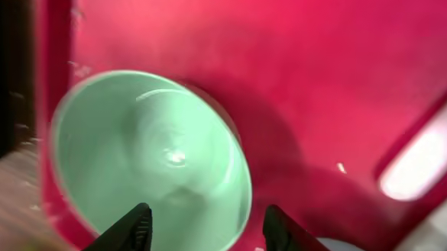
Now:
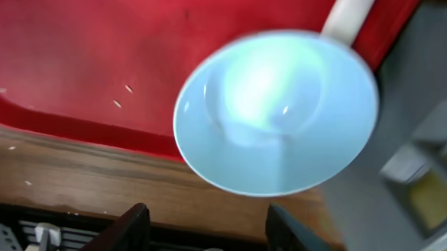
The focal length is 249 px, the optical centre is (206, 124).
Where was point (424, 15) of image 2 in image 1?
out of view
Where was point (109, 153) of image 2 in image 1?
out of view
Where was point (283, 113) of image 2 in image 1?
out of view
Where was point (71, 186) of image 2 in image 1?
out of view
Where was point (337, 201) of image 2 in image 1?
out of view
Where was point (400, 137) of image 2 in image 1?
out of view
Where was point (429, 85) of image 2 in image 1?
out of view
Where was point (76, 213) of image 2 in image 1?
out of view
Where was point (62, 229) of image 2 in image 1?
out of view
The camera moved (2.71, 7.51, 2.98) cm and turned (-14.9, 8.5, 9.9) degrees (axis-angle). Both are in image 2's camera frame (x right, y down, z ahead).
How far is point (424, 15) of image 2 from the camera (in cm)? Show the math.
In image 1: out of view, so can't triangulate
Estimated depth ~ 14.0 cm
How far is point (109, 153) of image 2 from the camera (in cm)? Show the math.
In image 1: out of view, so can't triangulate
Estimated depth ~ 23.9 cm
